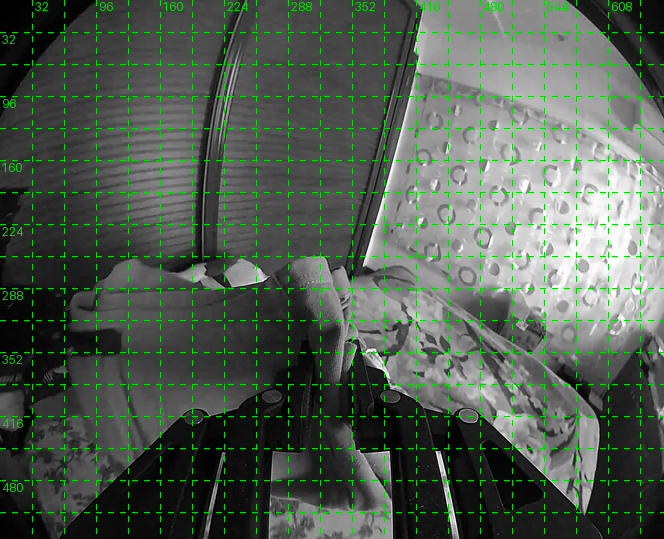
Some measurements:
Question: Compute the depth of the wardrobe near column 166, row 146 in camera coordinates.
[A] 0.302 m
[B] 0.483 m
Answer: B

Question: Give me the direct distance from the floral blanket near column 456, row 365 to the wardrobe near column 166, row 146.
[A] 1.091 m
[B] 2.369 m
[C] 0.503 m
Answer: A

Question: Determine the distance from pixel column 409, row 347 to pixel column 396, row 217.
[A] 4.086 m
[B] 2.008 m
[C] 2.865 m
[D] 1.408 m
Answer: D

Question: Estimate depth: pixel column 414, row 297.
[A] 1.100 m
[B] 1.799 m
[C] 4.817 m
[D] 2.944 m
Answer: A

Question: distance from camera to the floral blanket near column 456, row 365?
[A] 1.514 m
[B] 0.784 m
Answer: B

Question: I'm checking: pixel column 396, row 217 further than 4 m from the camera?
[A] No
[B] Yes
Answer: A

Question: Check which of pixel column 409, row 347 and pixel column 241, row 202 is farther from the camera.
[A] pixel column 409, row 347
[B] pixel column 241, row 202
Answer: A

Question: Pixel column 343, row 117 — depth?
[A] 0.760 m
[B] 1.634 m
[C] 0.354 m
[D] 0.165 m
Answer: A

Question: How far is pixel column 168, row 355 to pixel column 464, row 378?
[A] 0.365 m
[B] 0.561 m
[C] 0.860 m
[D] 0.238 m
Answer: C

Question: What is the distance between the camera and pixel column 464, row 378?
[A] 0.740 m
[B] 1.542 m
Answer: A

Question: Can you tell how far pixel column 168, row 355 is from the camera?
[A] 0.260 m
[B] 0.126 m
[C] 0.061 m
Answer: B

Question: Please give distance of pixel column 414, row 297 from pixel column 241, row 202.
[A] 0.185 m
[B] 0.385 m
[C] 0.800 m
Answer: C

